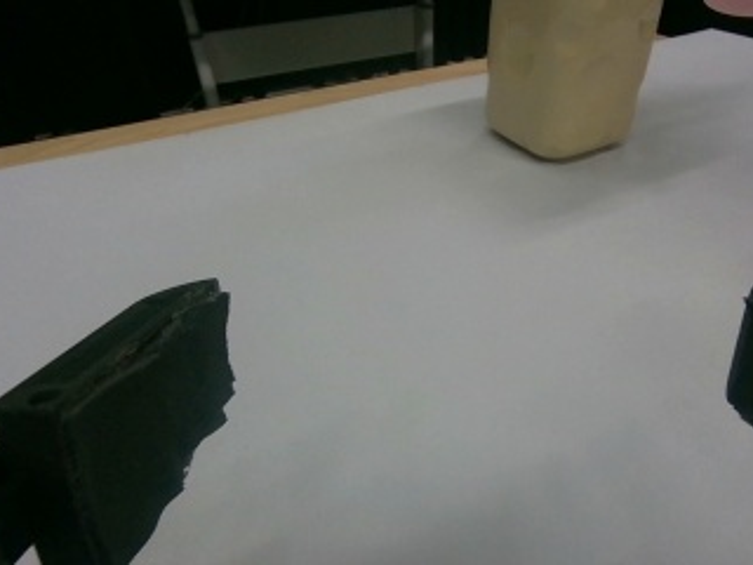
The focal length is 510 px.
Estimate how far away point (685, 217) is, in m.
0.287
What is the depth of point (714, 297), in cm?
23.4
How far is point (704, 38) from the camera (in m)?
0.561
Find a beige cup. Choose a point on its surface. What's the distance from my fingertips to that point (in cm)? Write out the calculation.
Where the fingertips would meet: at (474, 317), depth ≈ 11.4 cm
Beige cup: at (570, 45), depth ≈ 28.6 cm
Ahead = object depth - fingertip depth = 28.6 - 11.4 = 17.2 cm
Right of the fingertips ≈ 6.9 cm
Down from the fingertips ≈ -14.1 cm
Straight-line distance = sqrt(ahead^2 + right^2 + down^2) = sqrt(17.2^2 + 6.9^2 + (-14.1)^2) = 23.3 cm
